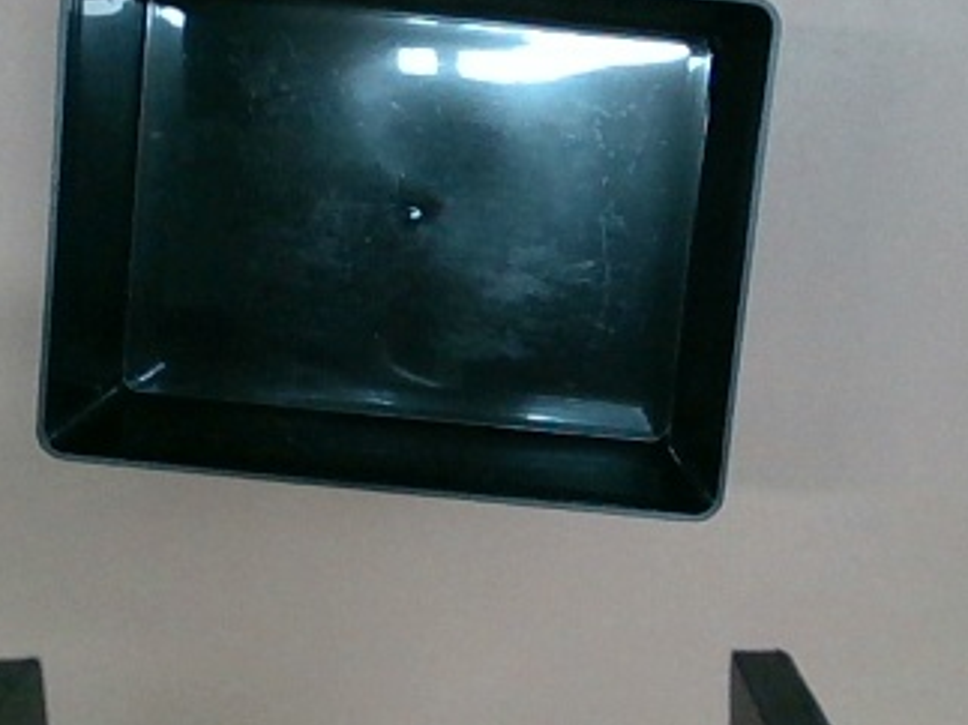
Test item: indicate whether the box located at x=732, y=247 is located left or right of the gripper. right
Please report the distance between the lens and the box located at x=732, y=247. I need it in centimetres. 56.1 centimeters
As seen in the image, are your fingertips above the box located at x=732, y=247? no
